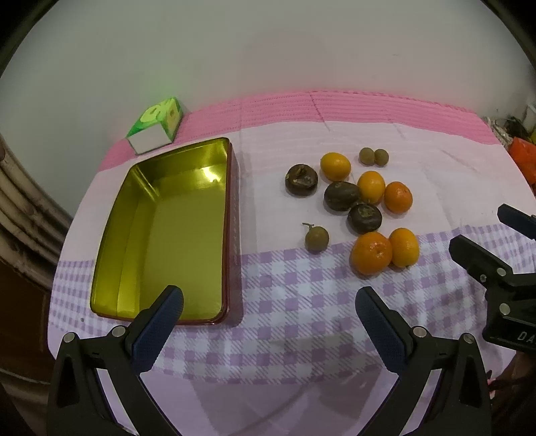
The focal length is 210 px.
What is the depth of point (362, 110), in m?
0.35
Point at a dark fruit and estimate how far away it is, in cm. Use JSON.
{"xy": [363, 217], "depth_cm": 20.1}
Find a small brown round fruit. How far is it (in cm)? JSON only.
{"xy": [300, 179], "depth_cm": 23.9}
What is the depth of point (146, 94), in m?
0.37
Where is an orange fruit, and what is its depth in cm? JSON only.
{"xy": [371, 255], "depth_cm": 16.9}
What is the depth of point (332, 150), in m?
0.29
